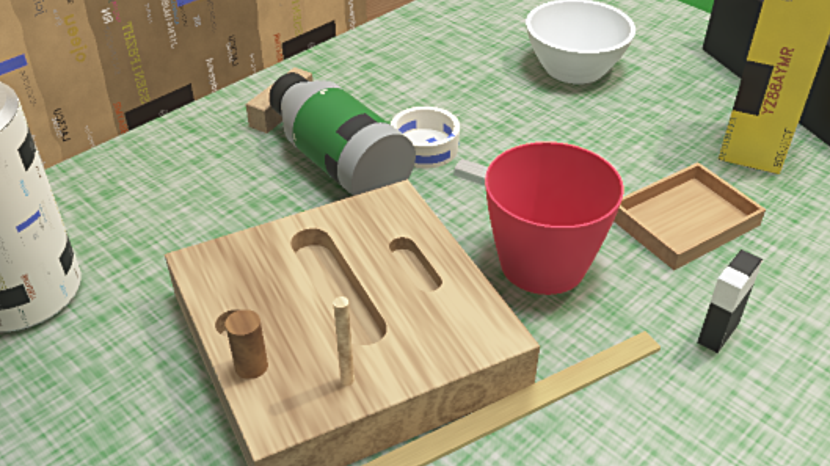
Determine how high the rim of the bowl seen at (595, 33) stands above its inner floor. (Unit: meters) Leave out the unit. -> 0.03
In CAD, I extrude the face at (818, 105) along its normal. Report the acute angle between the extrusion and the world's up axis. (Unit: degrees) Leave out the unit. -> 90
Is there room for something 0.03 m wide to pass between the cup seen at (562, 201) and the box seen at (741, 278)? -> yes
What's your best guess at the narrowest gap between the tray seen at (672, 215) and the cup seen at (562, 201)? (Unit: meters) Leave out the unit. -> 0.03
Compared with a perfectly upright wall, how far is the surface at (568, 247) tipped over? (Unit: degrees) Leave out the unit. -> 10
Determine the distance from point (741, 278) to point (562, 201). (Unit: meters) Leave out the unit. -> 0.12
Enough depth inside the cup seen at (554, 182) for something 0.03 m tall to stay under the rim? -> yes
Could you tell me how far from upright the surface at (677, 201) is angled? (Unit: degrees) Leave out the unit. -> 90
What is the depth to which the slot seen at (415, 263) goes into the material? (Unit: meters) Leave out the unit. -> 0.01
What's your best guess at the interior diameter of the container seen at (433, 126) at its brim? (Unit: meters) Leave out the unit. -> 0.04
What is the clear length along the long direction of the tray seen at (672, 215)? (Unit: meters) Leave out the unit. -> 0.07
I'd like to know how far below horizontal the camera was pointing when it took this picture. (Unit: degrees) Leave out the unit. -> 42
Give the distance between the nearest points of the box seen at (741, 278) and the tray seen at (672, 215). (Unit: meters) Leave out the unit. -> 0.04
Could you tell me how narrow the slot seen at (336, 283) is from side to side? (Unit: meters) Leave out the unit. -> 0.02
